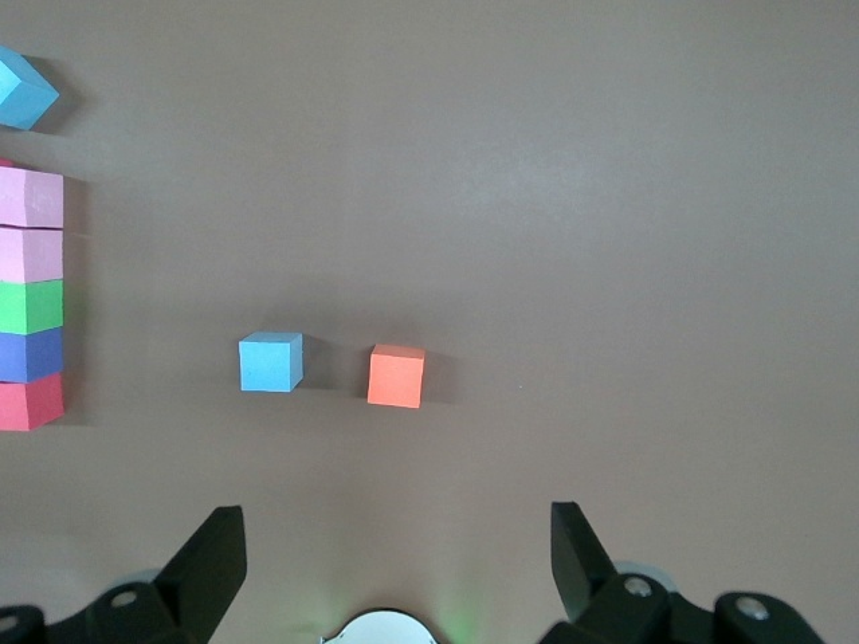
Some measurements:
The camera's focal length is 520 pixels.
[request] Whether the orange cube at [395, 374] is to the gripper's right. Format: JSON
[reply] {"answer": false}
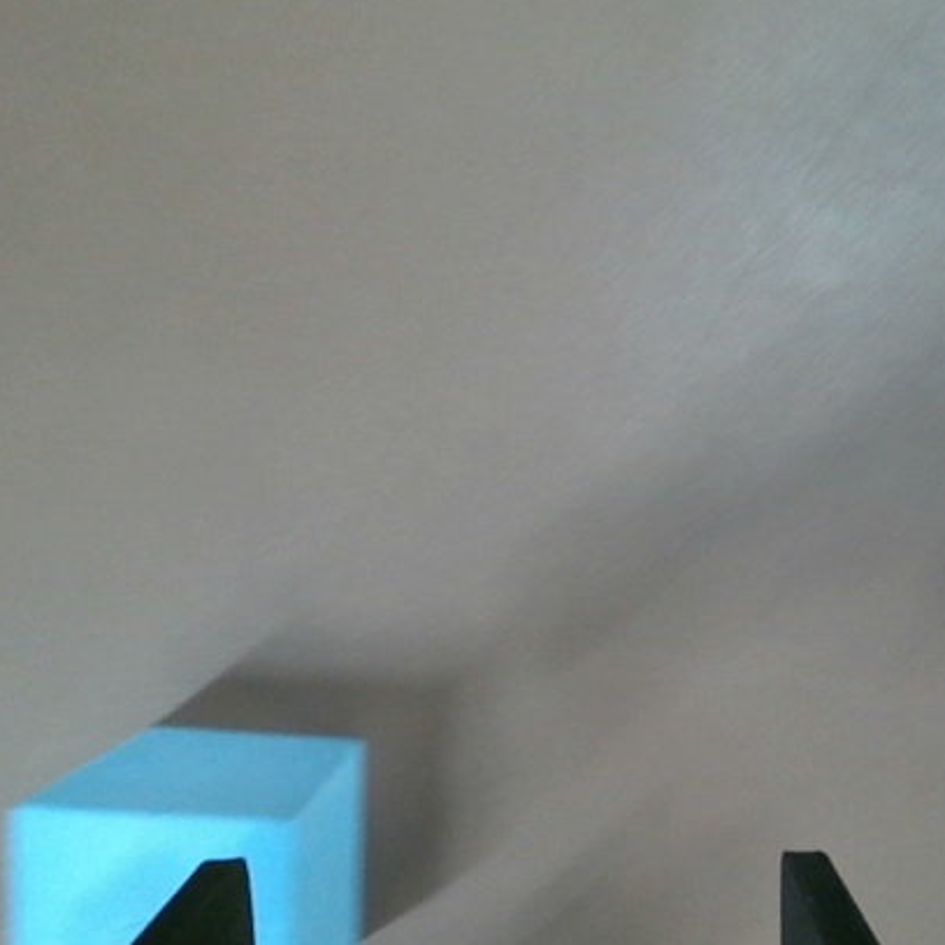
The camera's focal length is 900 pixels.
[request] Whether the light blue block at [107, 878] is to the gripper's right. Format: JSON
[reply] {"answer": false}
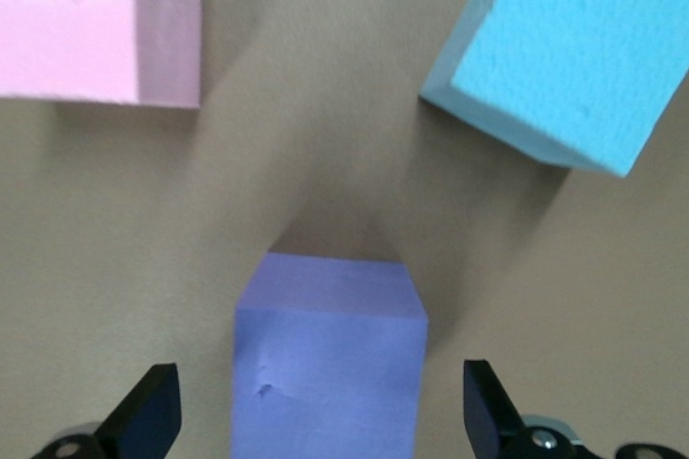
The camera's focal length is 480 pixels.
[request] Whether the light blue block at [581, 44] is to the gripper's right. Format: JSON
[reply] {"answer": true}
